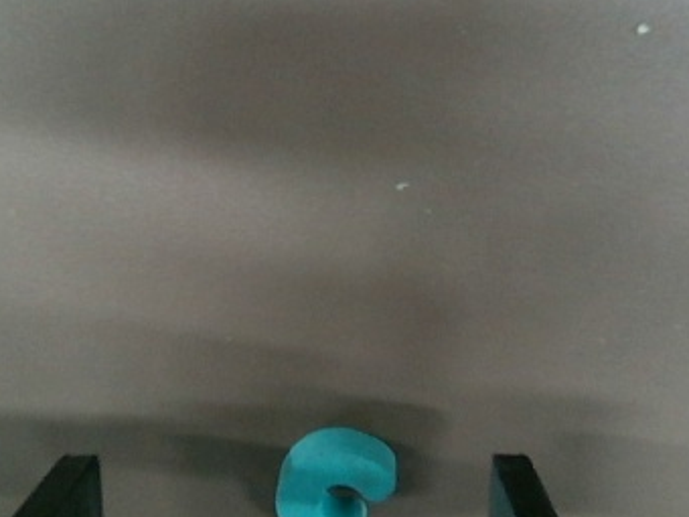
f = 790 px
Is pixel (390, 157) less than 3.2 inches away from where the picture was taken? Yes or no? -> no
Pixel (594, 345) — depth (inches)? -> approximately 6.2 inches
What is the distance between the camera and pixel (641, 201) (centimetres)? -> approximately 14.5 centimetres
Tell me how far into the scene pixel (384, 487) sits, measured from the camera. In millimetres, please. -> approximately 164 millimetres
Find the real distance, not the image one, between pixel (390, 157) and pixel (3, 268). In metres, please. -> approximately 0.077 metres
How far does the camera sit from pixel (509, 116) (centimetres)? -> approximately 13.9 centimetres
